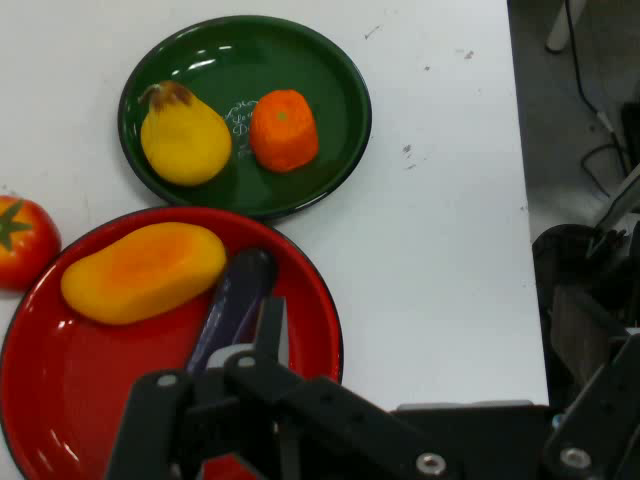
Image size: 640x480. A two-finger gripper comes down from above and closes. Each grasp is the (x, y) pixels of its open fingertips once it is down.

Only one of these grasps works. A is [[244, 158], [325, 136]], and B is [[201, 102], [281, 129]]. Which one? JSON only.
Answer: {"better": "A", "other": "finger_hits_object"}

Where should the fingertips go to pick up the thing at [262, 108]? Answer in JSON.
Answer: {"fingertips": [[239, 138], [328, 136]]}

